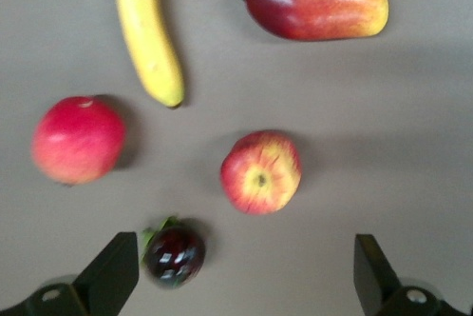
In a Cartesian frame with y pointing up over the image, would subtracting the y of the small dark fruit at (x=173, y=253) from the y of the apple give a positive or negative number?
Positive
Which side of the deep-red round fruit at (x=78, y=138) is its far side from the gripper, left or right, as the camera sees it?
Left
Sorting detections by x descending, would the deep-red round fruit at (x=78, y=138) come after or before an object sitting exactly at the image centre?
After
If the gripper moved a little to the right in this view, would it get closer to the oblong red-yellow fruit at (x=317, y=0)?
Yes
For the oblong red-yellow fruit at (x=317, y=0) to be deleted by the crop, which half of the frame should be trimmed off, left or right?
Right
